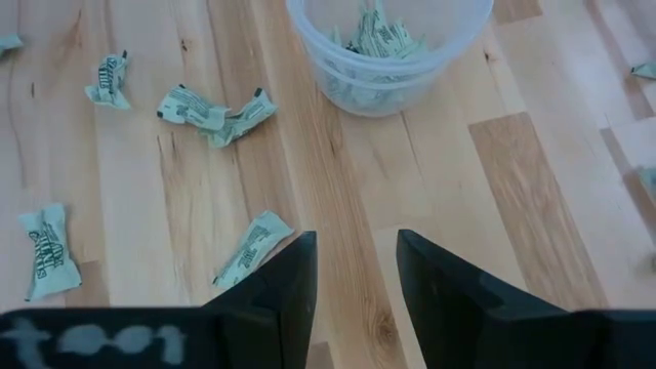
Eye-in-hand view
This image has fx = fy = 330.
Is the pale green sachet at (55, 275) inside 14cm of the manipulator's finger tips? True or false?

False

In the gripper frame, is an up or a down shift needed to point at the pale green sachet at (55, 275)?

Down

